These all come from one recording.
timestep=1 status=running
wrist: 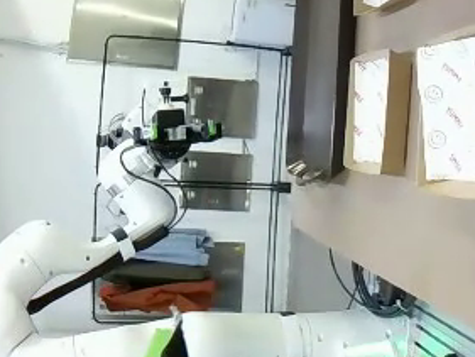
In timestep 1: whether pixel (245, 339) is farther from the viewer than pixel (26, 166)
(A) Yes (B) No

(B) No

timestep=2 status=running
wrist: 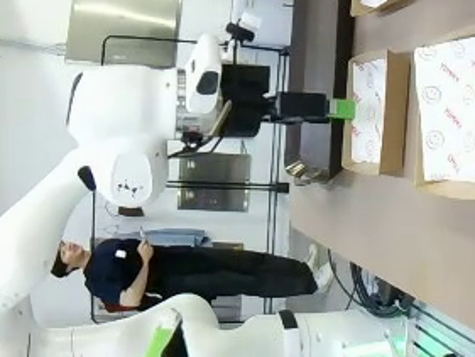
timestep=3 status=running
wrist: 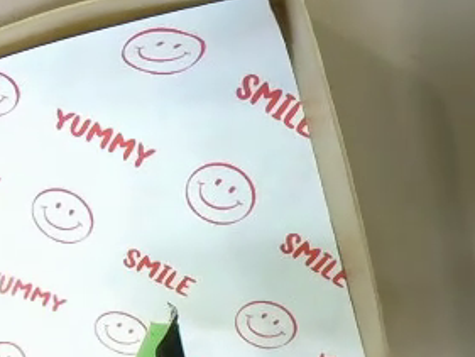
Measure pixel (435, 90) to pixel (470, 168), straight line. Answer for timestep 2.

0.1 meters

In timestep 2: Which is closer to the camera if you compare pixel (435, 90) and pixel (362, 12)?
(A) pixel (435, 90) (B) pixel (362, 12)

(A) pixel (435, 90)

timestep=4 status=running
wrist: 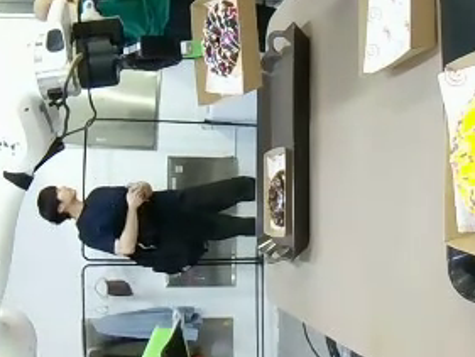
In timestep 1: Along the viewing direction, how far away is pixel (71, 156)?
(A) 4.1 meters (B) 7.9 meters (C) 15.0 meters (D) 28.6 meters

(A) 4.1 meters

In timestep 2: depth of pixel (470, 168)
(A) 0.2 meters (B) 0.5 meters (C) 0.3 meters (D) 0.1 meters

(B) 0.5 meters

